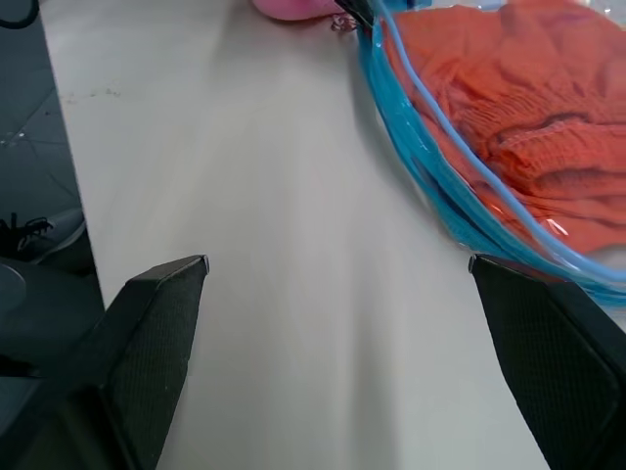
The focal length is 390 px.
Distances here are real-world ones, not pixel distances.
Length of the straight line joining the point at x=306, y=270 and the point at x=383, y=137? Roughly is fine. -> approx 0.11 m
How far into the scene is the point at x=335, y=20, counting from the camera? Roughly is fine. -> 0.31 m from the camera.
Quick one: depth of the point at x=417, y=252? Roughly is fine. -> Its depth is about 0.21 m.
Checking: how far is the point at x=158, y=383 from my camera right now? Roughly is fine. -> 0.07 m or so.
